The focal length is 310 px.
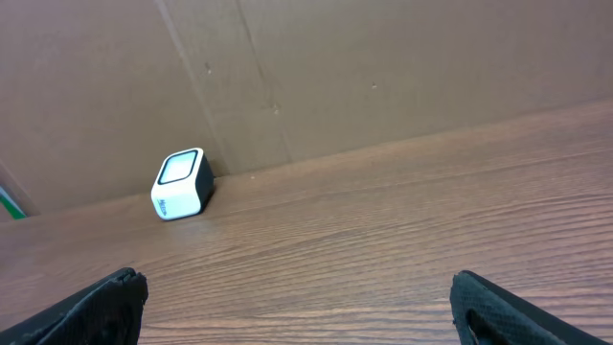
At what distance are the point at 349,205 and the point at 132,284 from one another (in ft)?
1.264

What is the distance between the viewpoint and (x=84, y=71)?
634 mm

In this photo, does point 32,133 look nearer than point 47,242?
No

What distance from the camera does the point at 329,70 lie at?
56.1 cm

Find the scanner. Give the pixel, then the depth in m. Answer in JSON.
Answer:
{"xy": [183, 185], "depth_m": 0.550}

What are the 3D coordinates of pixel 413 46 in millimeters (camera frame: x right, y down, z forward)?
(185, -211, 522)

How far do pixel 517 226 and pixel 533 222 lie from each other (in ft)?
0.055

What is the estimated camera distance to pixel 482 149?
19.12 inches

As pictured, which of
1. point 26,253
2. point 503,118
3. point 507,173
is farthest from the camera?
point 26,253

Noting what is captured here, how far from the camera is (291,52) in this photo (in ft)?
1.820

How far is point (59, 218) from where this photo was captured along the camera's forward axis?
0.764m

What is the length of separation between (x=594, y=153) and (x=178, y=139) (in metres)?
0.709

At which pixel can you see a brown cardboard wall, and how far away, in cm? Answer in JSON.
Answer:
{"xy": [383, 67], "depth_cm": 54.5}

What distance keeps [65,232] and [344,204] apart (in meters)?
0.623

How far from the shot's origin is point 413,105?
56.9cm

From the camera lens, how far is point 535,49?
1.634 ft

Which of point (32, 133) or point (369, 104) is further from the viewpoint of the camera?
point (32, 133)

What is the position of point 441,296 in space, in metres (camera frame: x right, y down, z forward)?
(0.126, 0.115, 0.283)

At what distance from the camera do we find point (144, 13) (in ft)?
1.836
